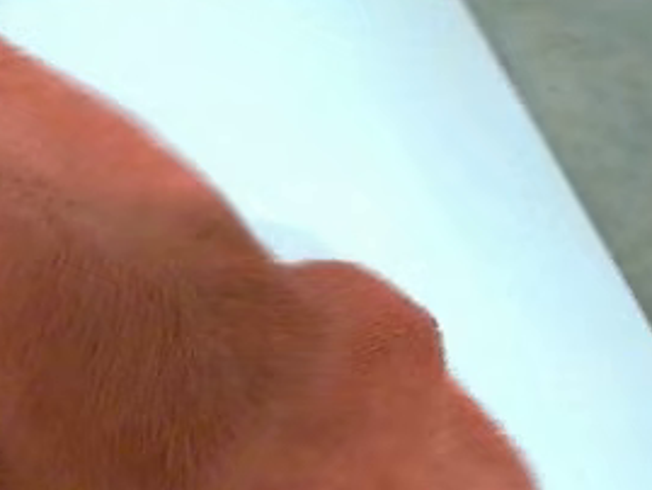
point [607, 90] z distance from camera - 24.0 in
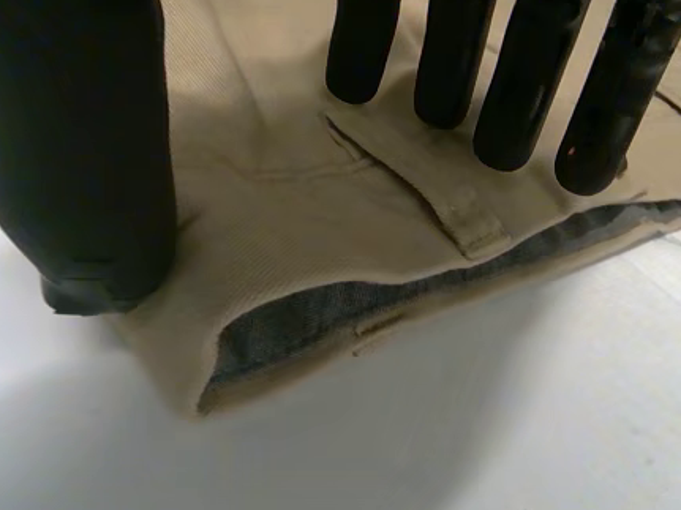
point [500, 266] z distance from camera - 6.3 in
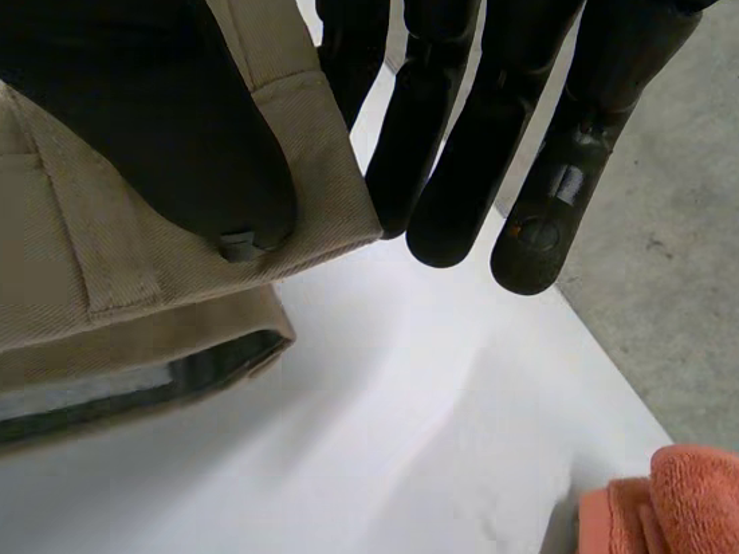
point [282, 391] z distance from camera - 8.0 in
